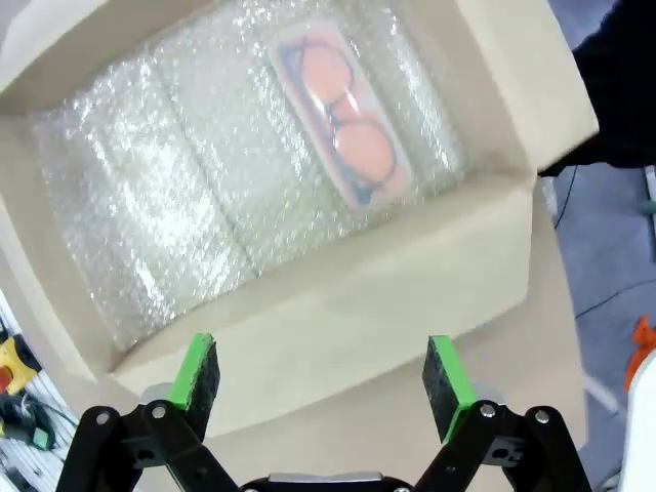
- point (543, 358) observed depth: 36.5 cm.
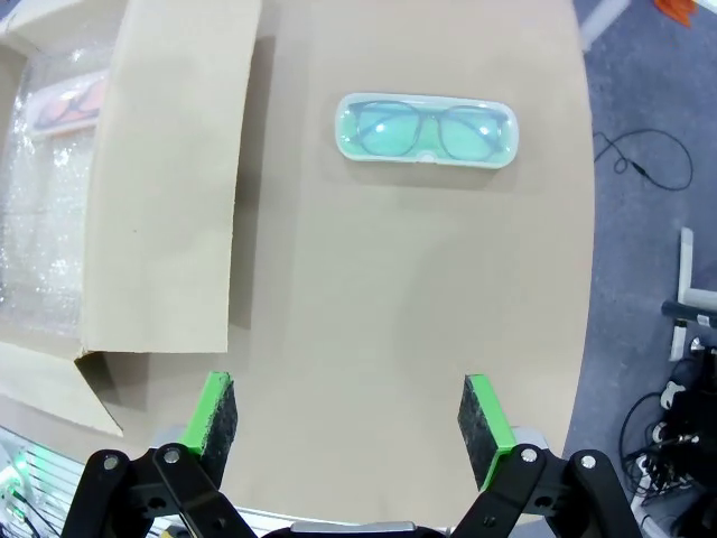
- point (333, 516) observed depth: 38.2 cm.
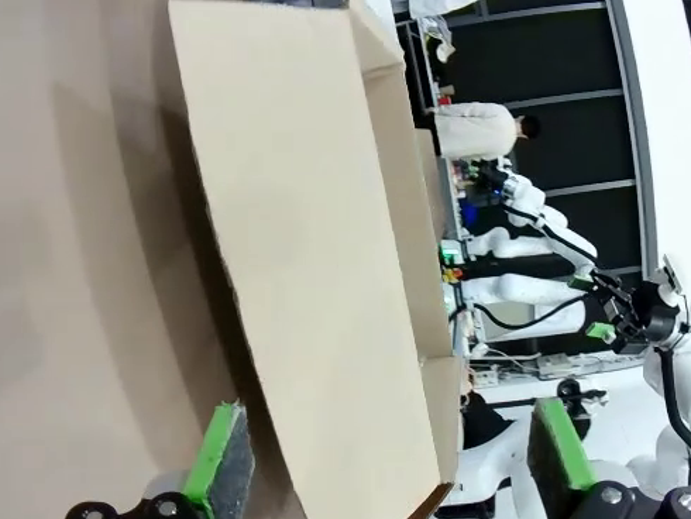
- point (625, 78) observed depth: 410.3 cm.
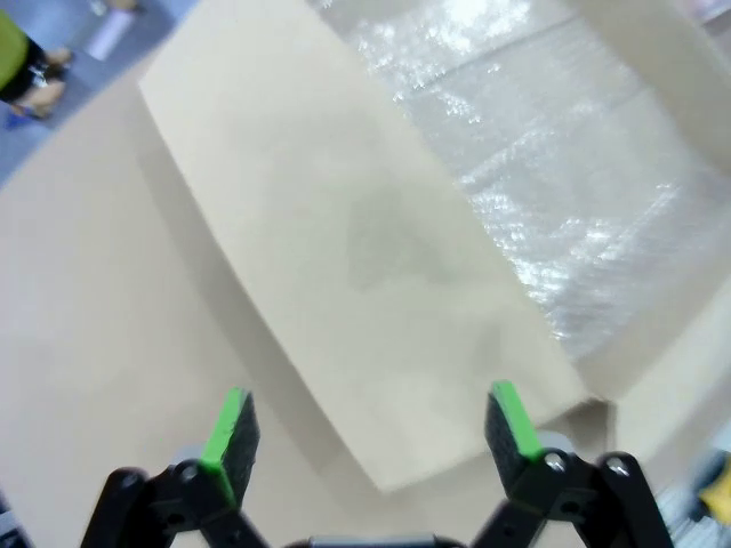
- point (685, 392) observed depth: 20.5 cm.
